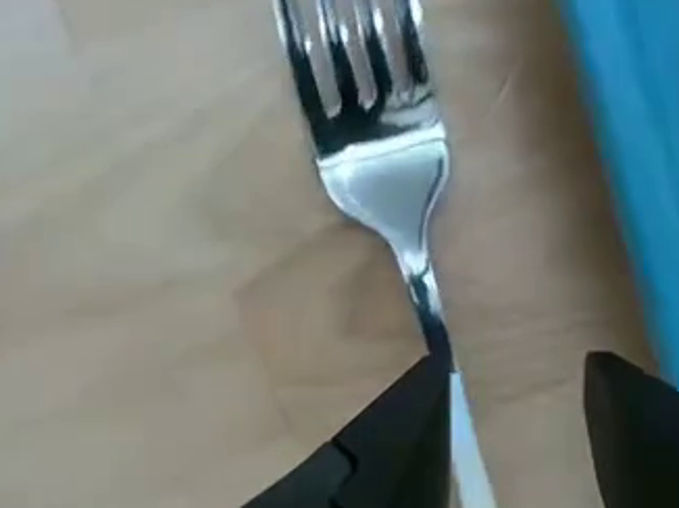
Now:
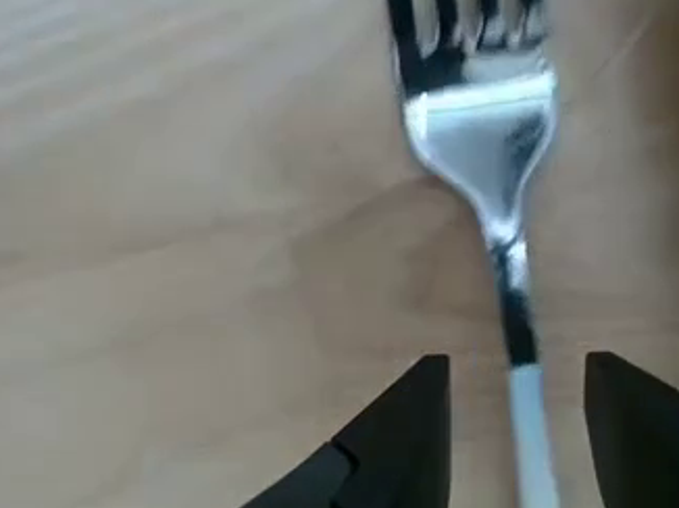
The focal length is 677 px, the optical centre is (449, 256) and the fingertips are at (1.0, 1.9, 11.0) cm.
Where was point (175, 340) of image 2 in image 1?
[139, 388]
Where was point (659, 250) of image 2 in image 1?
[548, 263]
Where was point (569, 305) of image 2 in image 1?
[477, 319]
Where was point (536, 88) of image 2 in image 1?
[430, 134]
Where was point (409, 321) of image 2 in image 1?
[342, 348]
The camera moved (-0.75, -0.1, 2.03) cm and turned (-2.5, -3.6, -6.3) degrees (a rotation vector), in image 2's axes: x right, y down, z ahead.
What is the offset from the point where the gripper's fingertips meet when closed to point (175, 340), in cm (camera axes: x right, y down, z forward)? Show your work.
Match in image 1: (139, 388)
Lens distortion: small
Corrected for the turn = (139, 388) rotated by (2.5, 3.6, 6.3) degrees = (180, 323)
Disparity in y = 323 - 340 = -17 px
Pixels from centre = 323 - 256 = 67 px
Depth = (focal length × move down - pixels from centre × move ahead) / disparity = (677 × (-0.1) - 67 × 2.03) / (-17) = (-67.7 - 136.01) / (-17) = -203.71 / (-17) = 12.0 cm
Right of the camera = (x - centre x) × depth / focal length = (175 - 449) × 12.0 / 677 = -4.9 cm
Down from the camera = (y - centre y) × depth / focal length = (340 - 256) × 12.0 / 677 = 1.5 cm
Offset = (right, down, depth) - fingertips = (-4.9, 1.5, 12.0) - (1.0, 1.9, 11.0) = (-5.9, -0.4, 1.0) cm
Between the fingers? no
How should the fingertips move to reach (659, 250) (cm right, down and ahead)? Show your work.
Match in image 1: (548, 263)
Lens distortion: small
Corrected for the turn = (548, 263) rotated by (2.5, 3.6, 6.3) degrees = (592, 247)
Disparity in x = 592 - 659 = -67 px
Pixels from centre = 592 - 449 = 143 px
Depth = (focal length × move right - pixels from centre × move ahead) / disparity = (677 × (-0.75) - 143 × 2.03) / (-67) = (-507.75 - 290.29) / (-67) = -798.04 / (-67) = 11.9 cm
Right of the camera = (x - centre x) × depth / focal length = (659 - 449) × 11.9 / 677 = 3.7 cm
Down from the camera = (y - centre y) × depth / focal length = (250 - 256) × 11.9 / 677 = -0.1 cm
Offset = (right, down, depth) - fingertips = (3.7, -0.1, 11.9) - (1.0, 1.9, 11.0) = (2.7, -2.0, 0.9) cm
Between the fingers? no
